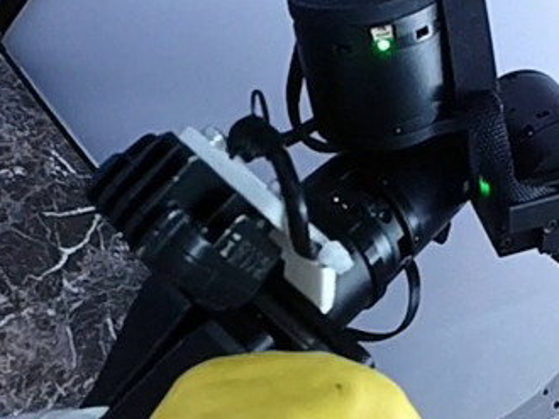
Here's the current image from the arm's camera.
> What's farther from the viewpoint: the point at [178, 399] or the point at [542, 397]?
The point at [542, 397] is more distant.
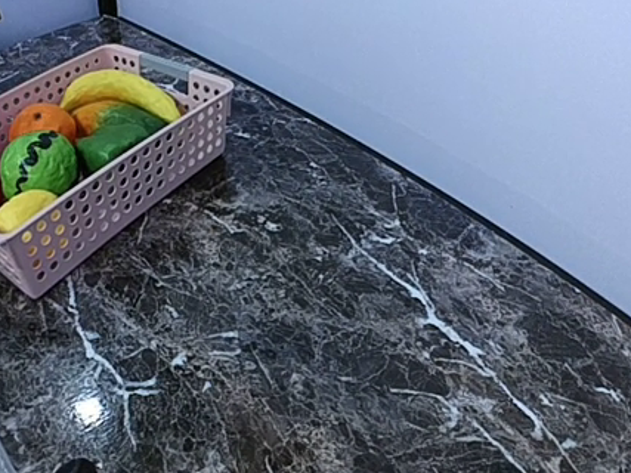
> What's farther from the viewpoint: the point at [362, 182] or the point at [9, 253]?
The point at [362, 182] is more distant.
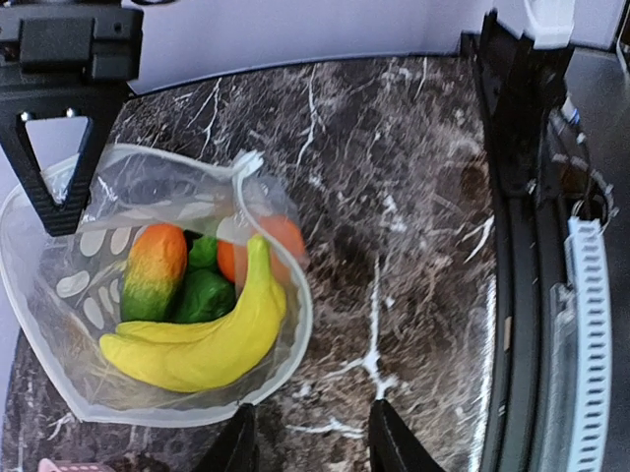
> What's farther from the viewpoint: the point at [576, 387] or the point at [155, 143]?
The point at [155, 143] is more distant.
